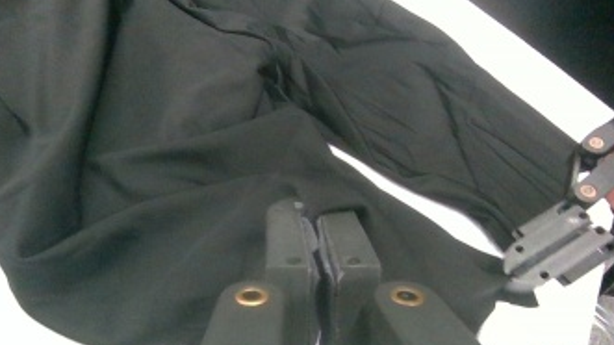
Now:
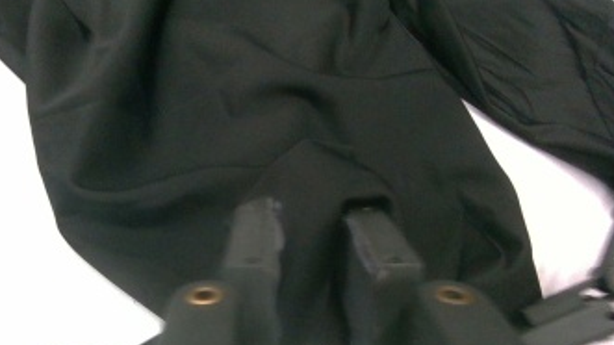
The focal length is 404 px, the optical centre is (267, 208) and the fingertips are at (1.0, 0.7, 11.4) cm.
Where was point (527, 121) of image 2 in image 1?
[409, 173]
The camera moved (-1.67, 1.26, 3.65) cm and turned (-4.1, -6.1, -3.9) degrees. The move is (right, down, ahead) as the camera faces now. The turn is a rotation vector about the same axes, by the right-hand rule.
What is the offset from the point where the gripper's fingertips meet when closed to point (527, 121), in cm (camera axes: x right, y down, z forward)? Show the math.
Match in image 1: (409, 173)
Lens distortion: small
With the camera's turn undone = (409, 173) rotated by (4.1, 6.1, 3.9) degrees = (464, 153)
Disparity in x = 464 - 527 = -63 px
Pixels from centre = 464 - 267 = 197 px
Depth = (focal length · move right - pixels from centre · move ahead) / disparity = (404 · (-1.67) - 197 · 3.65) / (-63) = (-674.68 - 719.05) / (-63) = -1393.73 / (-63) = 22.1 cm
Right of the camera ≈ 14.4 cm
Down from the camera ≈ -4.8 cm
From the fingertips = (right, down, depth) - fingertips = (14.4, -4.8, 22.1) - (1.0, 0.7, 11.4) = (13.4, -5.5, 10.7) cm
Would the fingertips close on that exact spot? no
